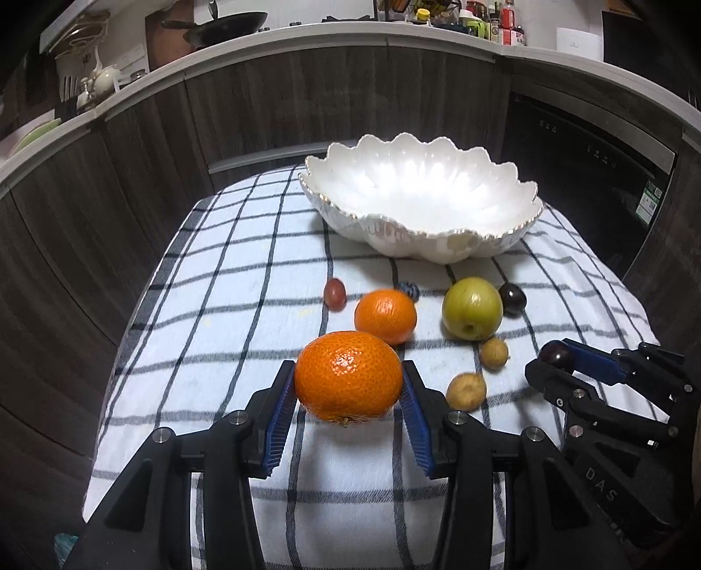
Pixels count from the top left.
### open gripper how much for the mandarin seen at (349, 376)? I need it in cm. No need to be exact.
4 cm

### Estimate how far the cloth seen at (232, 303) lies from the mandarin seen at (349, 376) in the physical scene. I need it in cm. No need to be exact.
18 cm

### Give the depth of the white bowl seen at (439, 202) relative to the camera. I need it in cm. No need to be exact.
33 cm

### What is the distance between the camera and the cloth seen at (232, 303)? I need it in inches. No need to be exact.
9 in

